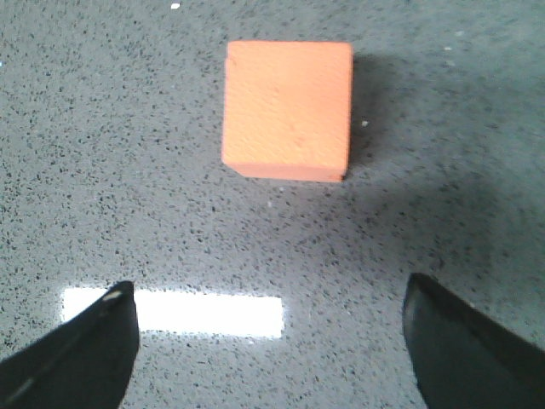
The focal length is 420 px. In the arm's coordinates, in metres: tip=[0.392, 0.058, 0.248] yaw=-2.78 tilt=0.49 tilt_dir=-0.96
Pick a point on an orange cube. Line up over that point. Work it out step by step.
Orange cube: pixel (288, 89)
Where the gripper would land: (308, 272)
Offset right in the picture ≈ -0.003 m
Offset up in the picture ≈ 0.090 m
Picture right, in the arm's axes = (cos(yaw), sin(yaw)) = (cos(-2.78), sin(-2.78)) = (-0.935, -0.354)
Picture up, in the arm's axes = (-sin(yaw), cos(yaw)) = (0.354, -0.935)
Move = offset right × picture right + offset up × picture up = -0.003 × (-0.935, -0.354) + 0.090 × (0.354, -0.935) = (0.035, -0.083) m
Target = tip + move = (0.392, 0.058) + (0.035, -0.083) = (0.427, -0.025) m
Length of the move = √(0.035² + (-0.083)²) = 0.090 m
Lined up to begin with (within 0.02 m)? 0.090 ≥ 0.02, so no
